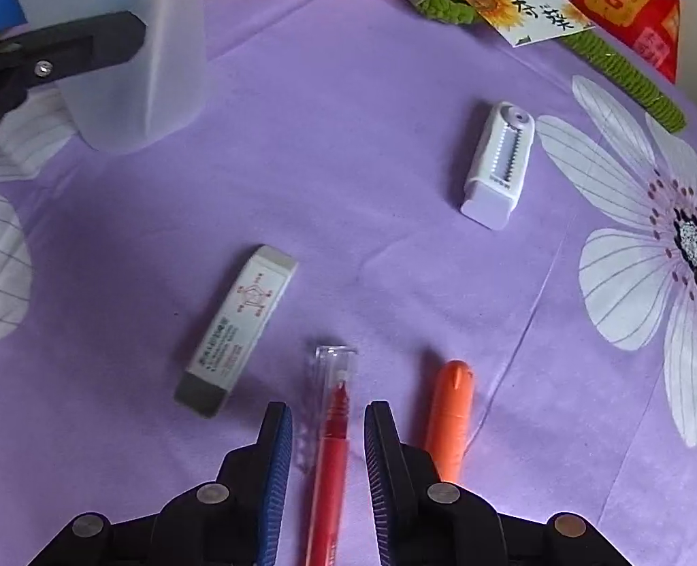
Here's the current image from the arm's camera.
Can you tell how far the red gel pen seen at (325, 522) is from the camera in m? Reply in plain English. The depth is 0.116 m.
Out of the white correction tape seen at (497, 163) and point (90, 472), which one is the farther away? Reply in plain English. The more distant is the white correction tape seen at (497, 163).
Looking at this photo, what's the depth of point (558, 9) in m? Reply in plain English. Approximately 0.234 m.
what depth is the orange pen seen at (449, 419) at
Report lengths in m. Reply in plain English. About 0.132 m from the camera.
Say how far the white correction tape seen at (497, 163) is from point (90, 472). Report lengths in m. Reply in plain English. 0.207 m or so.
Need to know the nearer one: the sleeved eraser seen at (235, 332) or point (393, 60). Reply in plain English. The sleeved eraser seen at (235, 332) is closer to the camera.
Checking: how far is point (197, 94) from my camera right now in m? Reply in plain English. Depth: 0.172 m.
